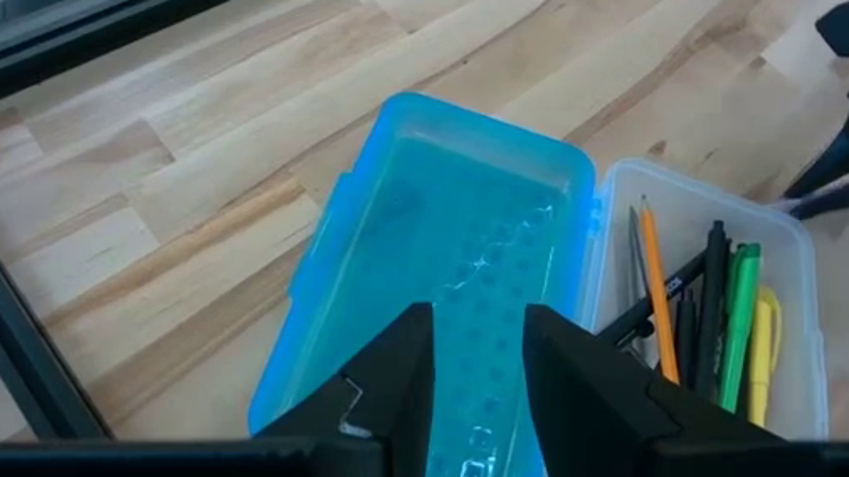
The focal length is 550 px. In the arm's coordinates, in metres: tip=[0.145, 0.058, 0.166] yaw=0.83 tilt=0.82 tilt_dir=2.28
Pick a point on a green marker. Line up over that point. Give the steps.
Green marker: at (742, 319)
Where the gripper would land: (405, 434)
Offset right in the image: about 0.188 m
Offset up in the image: about 0.061 m
Image right, in the arm's axes = (cos(yaw), sin(yaw)) = (cos(0.83), sin(0.83)) = (0.675, 0.738)
Image up, in the arm's axes = (-sin(yaw), cos(yaw)) = (-0.738, 0.675)
Move = offset right * image right + offset up * image up = 0.188 * (0.675, 0.738) + 0.061 * (-0.738, 0.675) = (0.082, 0.180) m
Goal = tip + move = (0.145, 0.058) + (0.082, 0.180) = (0.227, 0.238) m
Length of the move = sqrt(0.082^2 + 0.180^2) = 0.198 m
Already lined up (within 0.02 m)? 0.198 >= 0.02, so no
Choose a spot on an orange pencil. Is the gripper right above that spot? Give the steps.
Orange pencil: at (653, 288)
Where the gripper would land: (405, 434)
Offset right in the image: about 0.137 m
Offset up in the image: about 0.078 m
Image right, in the arm's axes = (cos(yaw), sin(yaw)) = (cos(0.83), sin(0.83)) = (0.675, 0.738)
Image up, in the arm's axes = (-sin(yaw), cos(yaw)) = (-0.738, 0.675)
Move = offset right * image right + offset up * image up = 0.137 * (0.675, 0.738) + 0.078 * (-0.738, 0.675) = (0.035, 0.154) m
Goal = tip + move = (0.145, 0.058) + (0.035, 0.154) = (0.180, 0.212) m
Length of the move = sqrt(0.035^2 + 0.154^2) = 0.158 m
Lined up (within 0.02 m)? 0.158 >= 0.02, so no
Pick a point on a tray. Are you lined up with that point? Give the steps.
Tray: at (797, 288)
Where the gripper would land: (405, 434)
Offset right in the image: about 0.232 m
Offset up in the image: about 0.083 m
Image right, in the arm's axes = (cos(yaw), sin(yaw)) = (cos(0.83), sin(0.83)) = (0.675, 0.738)
Image up, in the arm's axes = (-sin(yaw), cos(yaw)) = (-0.738, 0.675)
Move = offset right * image right + offset up * image up = 0.232 * (0.675, 0.738) + 0.083 * (-0.738, 0.675) = (0.095, 0.227) m
Goal = tip + move = (0.145, 0.058) + (0.095, 0.227) = (0.240, 0.285) m
Length of the move = sqrt(0.095^2 + 0.227^2) = 0.246 m
Lined up (within 0.02 m)? 0.246 >= 0.02, so no
